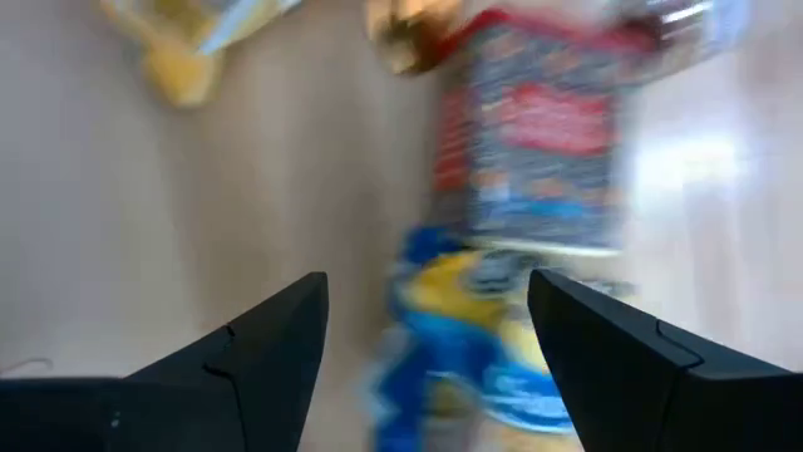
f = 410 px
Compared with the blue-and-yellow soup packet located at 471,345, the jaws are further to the left in the image.
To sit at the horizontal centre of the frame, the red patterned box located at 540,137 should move left.
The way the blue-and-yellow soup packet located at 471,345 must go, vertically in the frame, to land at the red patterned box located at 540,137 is up.
